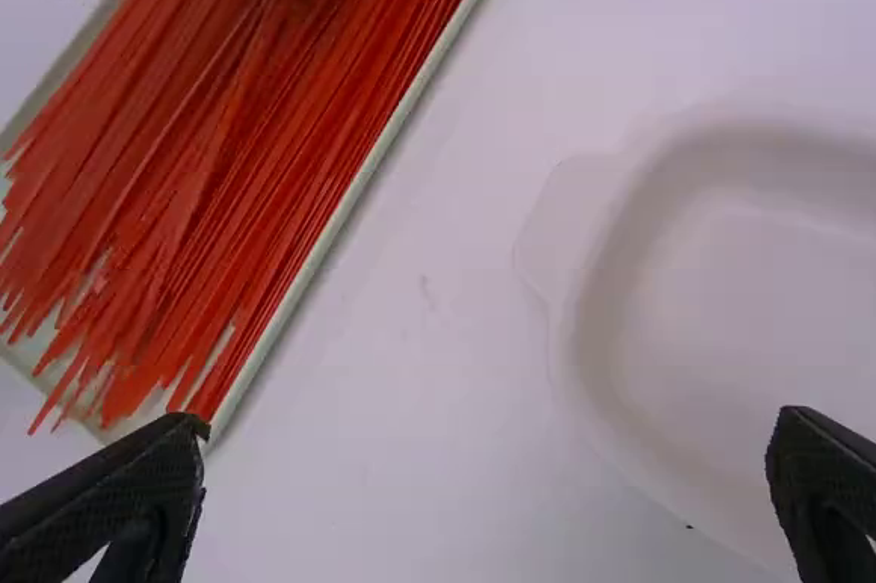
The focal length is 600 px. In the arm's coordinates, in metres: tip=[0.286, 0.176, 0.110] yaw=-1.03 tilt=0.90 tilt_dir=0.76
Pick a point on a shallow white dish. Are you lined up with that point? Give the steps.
Shallow white dish: at (736, 266)
Where the gripper would land if lowered vertically: (594, 471)
Gap right in the picture ≈ 0.062 m
Gap up in the picture ≈ 0.075 m
Picture right, in the arm's axes = (cos(yaw), sin(yaw)) = (cos(-1.03), sin(-1.03)) = (0.515, -0.857)
Picture up, in the arm's axes = (-sin(yaw), cos(yaw)) = (0.857, 0.515)
Move = gap right × picture right + gap up × picture up = 0.062 × (0.515, -0.857) + 0.075 × (0.857, 0.515) = (0.096, -0.015) m
New position = tip + move = (0.286, 0.176) + (0.096, -0.015) = (0.382, 0.161) m
Distance to move = √(0.096² + (-0.015)²) = 0.097 m
Lined up (within 0.02 m)? 0.097 ≥ 0.02, so no
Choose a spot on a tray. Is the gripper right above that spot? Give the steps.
Tray: at (21, 357)
Where the gripper would land if lowered vertically: (594, 471)
Gap right in the picture ≈ -0.302 m
Gap up in the picture ≈ 0.060 m
Picture right, in the arm's axes = (cos(yaw), sin(yaw)) = (cos(-1.03), sin(-1.03)) = (0.515, -0.857)
Picture up, in the arm's axes = (-sin(yaw), cos(yaw)) = (0.857, 0.515)
Move = gap right × picture right + gap up × picture up = -0.302 × (0.515, -0.857) + 0.060 × (0.857, 0.515) = (-0.104, 0.290) m
New position = tip + move = (0.286, 0.176) + (-0.104, 0.290) = (0.182, 0.466) m
Distance to move = √((-0.104)² + 0.290²) = 0.308 m
Lined up (within 0.02 m)? 0.308 ≥ 0.02, so no
